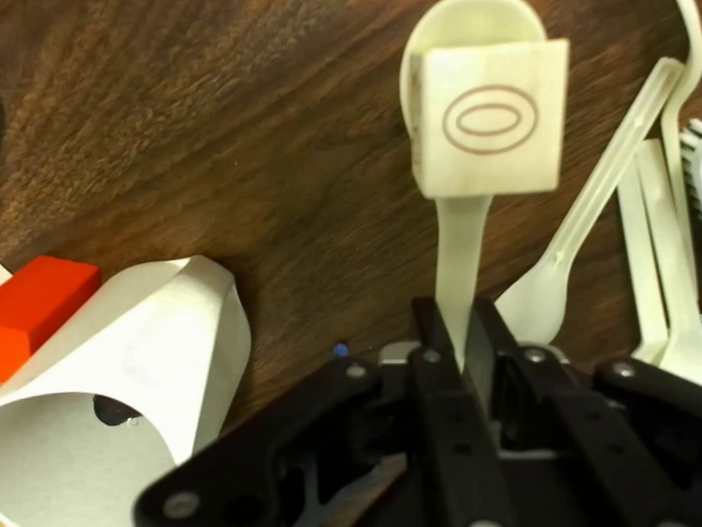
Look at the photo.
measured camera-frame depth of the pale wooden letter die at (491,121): 12.5 centimetres.
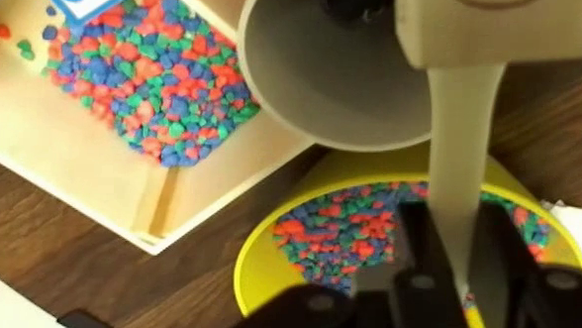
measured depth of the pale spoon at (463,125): 15.2 centimetres.
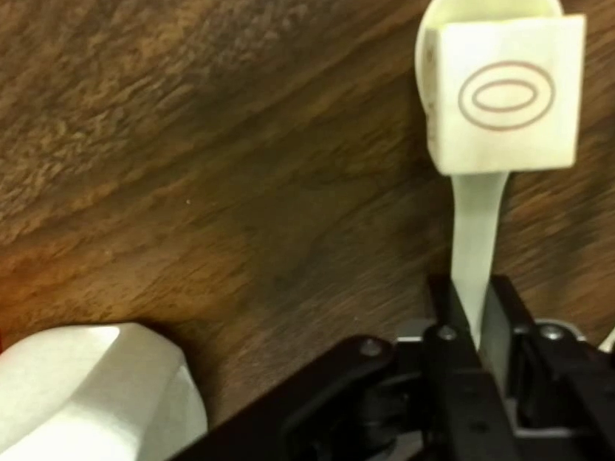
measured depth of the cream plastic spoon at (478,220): 15.1 centimetres.
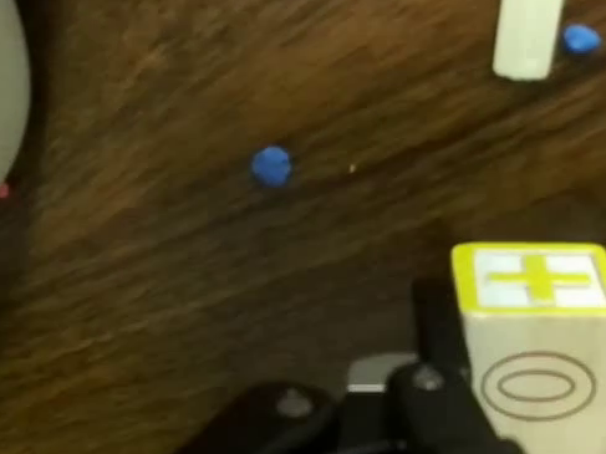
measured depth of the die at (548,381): 15.3 centimetres.
